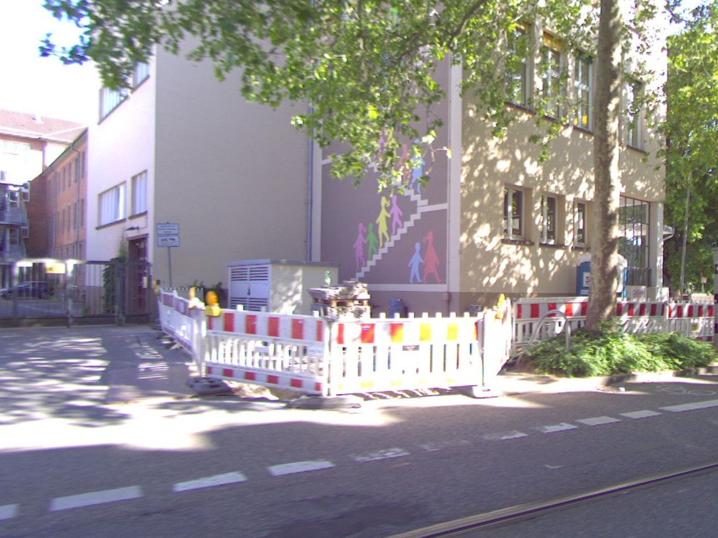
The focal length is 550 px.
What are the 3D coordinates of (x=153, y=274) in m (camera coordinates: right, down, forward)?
(-6.06, 0.17, 17.57)

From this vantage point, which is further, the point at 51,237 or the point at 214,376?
the point at 51,237

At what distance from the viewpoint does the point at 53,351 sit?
36.9 feet

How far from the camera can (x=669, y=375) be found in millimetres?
8817

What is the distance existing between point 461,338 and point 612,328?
135 inches

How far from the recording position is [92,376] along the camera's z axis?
28.8 feet

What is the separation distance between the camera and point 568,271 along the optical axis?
17136 mm

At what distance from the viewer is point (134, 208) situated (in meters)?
19.2

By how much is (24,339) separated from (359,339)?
30.9ft

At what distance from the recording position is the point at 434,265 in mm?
14913

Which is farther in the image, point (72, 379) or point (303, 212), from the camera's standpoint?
point (303, 212)

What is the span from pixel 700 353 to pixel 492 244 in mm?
6334

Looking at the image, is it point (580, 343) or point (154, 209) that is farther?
point (154, 209)

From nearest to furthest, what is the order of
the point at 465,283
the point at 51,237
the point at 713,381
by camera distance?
the point at 713,381, the point at 465,283, the point at 51,237

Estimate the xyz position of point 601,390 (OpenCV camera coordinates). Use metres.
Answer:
(3.51, 1.70, 7.62)

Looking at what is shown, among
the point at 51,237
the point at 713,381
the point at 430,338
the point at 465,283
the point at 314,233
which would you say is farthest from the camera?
the point at 51,237

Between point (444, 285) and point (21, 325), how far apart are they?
11.4 metres

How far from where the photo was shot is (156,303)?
591 inches

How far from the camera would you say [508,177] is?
1541cm

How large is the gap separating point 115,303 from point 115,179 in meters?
5.94

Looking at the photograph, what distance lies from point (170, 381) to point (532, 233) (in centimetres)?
1133

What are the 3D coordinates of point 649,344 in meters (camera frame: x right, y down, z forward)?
(5.31, 1.33, 9.50)

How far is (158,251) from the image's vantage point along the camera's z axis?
1761 cm
